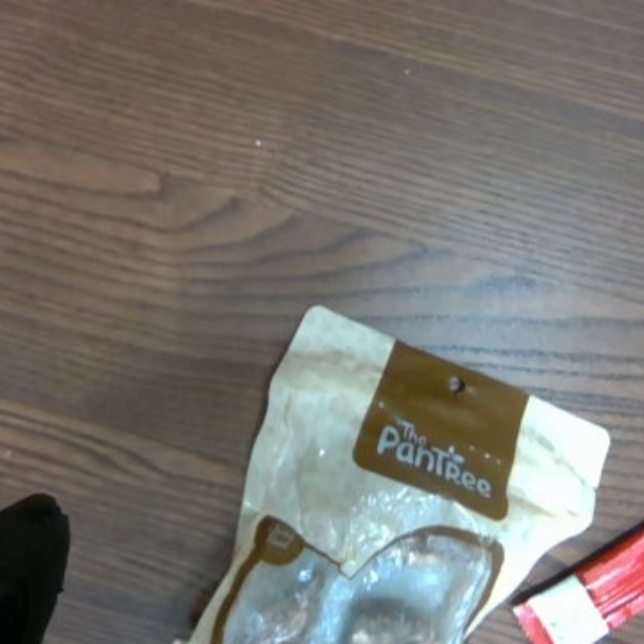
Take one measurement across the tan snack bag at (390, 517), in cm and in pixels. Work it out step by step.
Real size ≈ 13.6 cm
Edges: (247, 472), (533, 563)
Size in pixels = √((533 - 247)² + (563 - 472)²) = 300 px
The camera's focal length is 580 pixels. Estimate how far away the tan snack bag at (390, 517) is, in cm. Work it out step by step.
Distance = focal length × real size / size in pixels = 580 × 13.6 / 300 = 26.3 cm
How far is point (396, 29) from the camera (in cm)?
29.4
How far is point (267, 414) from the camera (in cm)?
26.4
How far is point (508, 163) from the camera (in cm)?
29.0
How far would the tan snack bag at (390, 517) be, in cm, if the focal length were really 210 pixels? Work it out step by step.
Distance = focal length × real size / size in pixels = 210 × 13.6 / 300 = 9.5 cm
